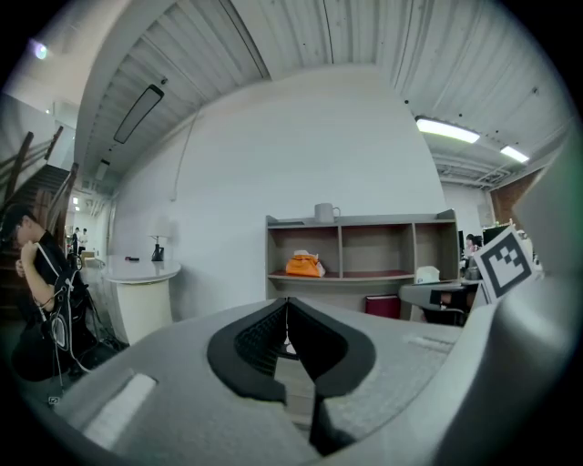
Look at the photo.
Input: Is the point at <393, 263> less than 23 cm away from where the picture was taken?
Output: no
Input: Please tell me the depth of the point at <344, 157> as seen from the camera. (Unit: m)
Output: Somewhere near 0.654 m.
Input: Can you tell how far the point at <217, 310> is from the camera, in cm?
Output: Estimated at 77.9 cm.
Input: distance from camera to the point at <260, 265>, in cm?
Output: Estimated at 72.7 cm.
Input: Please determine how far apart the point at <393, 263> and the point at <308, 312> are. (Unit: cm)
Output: Around 67.8 cm.
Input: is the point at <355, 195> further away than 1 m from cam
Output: no
